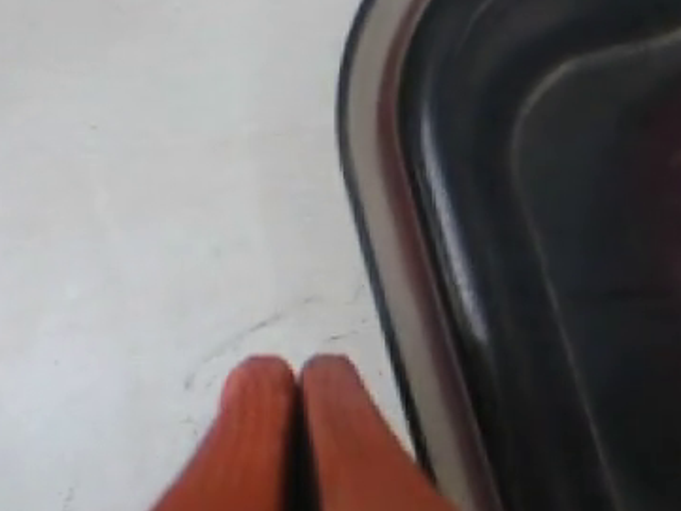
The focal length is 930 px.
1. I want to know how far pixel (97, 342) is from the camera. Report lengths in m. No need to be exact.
That's 0.23 m.
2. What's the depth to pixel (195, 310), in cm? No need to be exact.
That's 23 cm.
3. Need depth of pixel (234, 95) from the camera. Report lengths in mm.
Pixel (234, 95) sits about 227 mm away.
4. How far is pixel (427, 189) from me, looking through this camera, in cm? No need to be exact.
I'd say 15 cm.
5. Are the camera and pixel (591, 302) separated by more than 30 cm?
No.
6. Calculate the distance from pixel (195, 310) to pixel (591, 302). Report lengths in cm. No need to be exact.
It comes to 9 cm.
